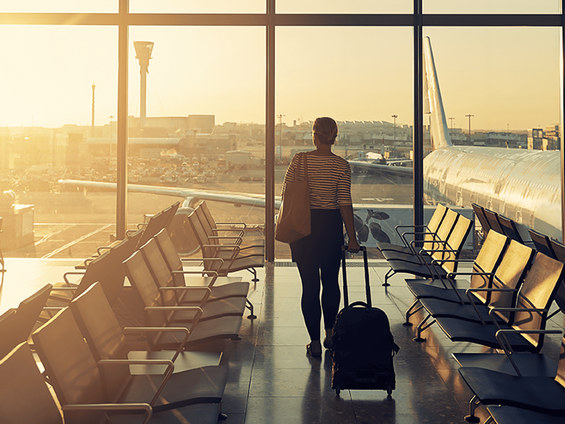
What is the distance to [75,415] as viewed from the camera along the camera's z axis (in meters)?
2.08

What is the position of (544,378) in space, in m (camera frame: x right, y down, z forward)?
(1.31, 0.83, 2.66)

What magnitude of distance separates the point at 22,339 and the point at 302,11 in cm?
596

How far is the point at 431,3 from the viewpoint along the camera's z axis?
705 cm

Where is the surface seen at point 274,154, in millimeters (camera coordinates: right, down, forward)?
(-104, -781, 7281)

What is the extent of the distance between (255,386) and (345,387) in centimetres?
61

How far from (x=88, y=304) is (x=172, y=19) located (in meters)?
5.66

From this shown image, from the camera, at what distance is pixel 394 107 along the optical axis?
23.4 feet

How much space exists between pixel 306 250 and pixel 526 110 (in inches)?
187

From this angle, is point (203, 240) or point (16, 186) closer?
point (203, 240)

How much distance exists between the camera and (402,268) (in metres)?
5.17

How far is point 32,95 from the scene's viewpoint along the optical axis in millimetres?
7202

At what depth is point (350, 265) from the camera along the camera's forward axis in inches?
293

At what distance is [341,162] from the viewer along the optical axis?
12.4 ft

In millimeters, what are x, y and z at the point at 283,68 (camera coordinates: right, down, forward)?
(10, -1920, 7156)

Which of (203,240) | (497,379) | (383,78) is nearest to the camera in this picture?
(497,379)

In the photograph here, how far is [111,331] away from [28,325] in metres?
0.36

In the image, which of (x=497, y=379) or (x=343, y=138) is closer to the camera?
(x=497, y=379)

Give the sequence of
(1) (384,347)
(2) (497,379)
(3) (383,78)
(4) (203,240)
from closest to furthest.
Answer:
(2) (497,379) → (1) (384,347) → (4) (203,240) → (3) (383,78)

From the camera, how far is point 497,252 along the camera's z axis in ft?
13.2

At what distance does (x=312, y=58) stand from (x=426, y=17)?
159 centimetres

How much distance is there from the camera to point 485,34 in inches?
280
